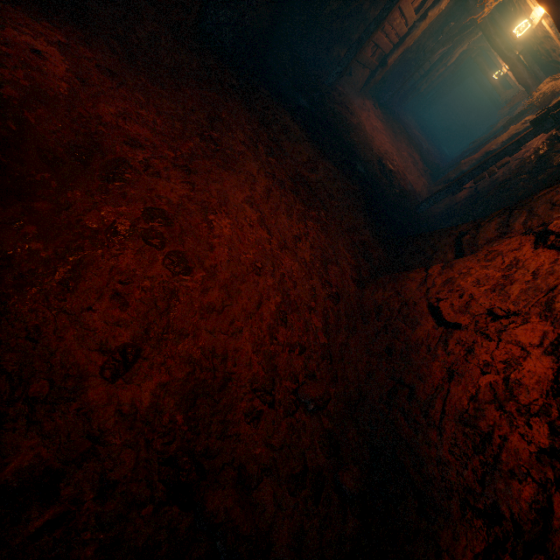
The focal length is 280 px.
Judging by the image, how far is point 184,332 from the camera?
183 cm

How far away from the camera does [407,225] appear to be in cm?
620

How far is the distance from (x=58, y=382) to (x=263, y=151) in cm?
343

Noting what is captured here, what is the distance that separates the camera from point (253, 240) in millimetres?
2787

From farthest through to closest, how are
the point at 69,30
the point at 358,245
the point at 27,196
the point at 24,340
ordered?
the point at 358,245 > the point at 69,30 > the point at 27,196 > the point at 24,340

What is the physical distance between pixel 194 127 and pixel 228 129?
508 millimetres

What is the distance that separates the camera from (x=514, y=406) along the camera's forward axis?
5.90 ft

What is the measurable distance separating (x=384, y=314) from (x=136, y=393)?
2597 millimetres

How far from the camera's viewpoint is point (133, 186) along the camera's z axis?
2195mm

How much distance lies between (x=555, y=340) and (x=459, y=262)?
4.36ft

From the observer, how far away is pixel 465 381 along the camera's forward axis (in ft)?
7.13

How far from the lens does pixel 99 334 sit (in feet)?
5.04

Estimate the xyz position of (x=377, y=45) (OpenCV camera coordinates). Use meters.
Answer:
(2.71, -6.53, 7.79)

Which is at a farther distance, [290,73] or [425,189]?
[425,189]

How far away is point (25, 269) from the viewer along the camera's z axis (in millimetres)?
1513

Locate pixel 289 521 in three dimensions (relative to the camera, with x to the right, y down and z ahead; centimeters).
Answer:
(6, 153, 178)

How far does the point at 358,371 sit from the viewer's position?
2.88 metres

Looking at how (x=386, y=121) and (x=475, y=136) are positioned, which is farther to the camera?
(x=475, y=136)

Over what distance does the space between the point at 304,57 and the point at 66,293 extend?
8.37 metres

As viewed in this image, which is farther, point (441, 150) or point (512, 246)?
point (441, 150)

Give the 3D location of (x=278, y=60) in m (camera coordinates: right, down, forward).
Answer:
(-0.03, -4.65, 5.94)

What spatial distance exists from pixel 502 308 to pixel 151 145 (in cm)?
341

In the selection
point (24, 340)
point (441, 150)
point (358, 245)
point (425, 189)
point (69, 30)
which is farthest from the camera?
point (441, 150)
